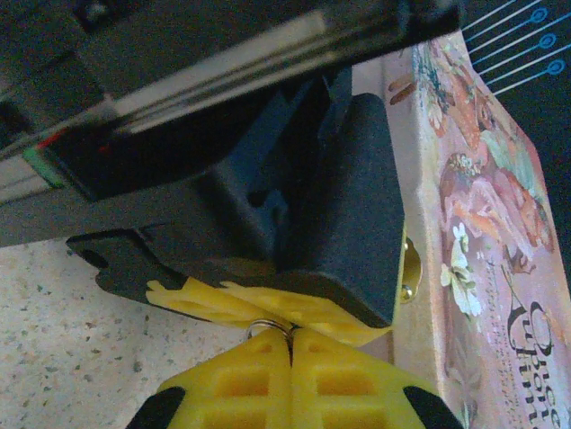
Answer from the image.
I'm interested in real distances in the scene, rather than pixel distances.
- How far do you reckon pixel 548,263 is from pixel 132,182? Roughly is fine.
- 9in
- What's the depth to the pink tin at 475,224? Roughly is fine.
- 6in
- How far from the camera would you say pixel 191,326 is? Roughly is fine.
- 6in
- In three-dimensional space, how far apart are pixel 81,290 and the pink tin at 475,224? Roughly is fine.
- 6in
